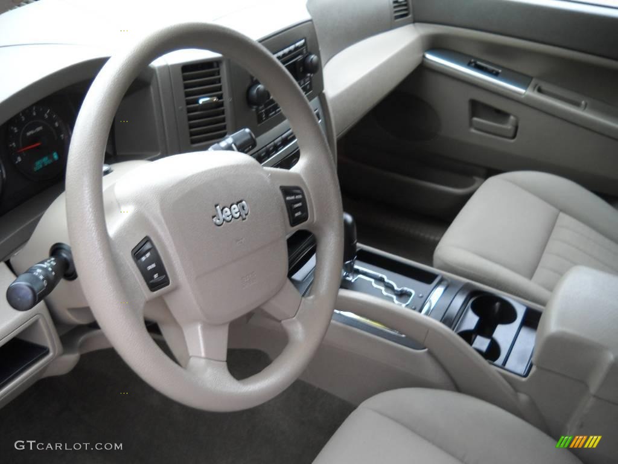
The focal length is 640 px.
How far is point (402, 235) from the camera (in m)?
2.307
